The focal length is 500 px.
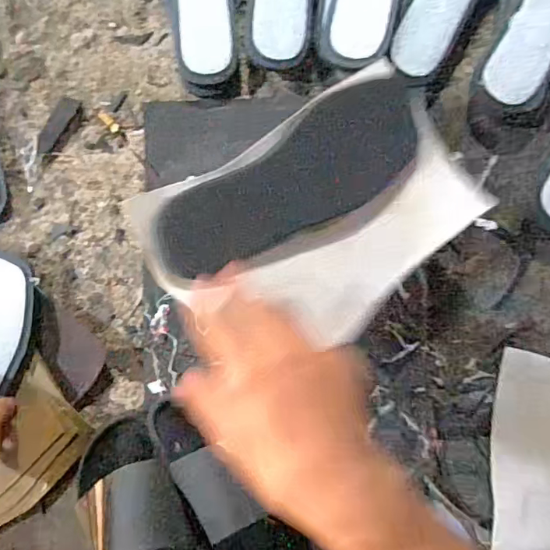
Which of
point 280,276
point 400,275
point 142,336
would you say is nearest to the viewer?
point 280,276

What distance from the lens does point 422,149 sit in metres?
0.469

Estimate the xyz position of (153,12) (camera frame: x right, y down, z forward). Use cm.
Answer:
(-13.8, -29.7, 53.8)

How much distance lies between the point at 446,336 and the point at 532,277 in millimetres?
103

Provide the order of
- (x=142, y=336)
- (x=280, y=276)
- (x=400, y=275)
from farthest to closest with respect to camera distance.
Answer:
(x=142, y=336) → (x=400, y=275) → (x=280, y=276)

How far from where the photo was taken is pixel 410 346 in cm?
53.9

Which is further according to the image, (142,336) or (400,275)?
(142,336)

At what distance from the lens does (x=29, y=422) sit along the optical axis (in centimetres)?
49.9

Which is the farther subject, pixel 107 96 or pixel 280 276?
pixel 107 96

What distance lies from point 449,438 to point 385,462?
29.5 cm

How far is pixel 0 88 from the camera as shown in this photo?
0.504 metres

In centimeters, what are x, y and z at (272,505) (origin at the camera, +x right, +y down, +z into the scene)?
(-0.3, 12.7, 28.6)

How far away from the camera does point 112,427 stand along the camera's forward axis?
530mm

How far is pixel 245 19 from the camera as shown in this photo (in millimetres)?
510

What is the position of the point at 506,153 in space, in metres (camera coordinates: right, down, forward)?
(0.230, -0.125, 0.546)

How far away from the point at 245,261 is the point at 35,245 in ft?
0.904

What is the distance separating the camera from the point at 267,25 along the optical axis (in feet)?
1.671

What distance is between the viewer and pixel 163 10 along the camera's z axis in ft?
1.764

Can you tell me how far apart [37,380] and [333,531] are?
1.188 ft

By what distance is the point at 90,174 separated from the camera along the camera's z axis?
0.536 meters

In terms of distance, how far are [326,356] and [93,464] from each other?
0.357 metres

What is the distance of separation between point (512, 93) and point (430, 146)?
0.392 feet
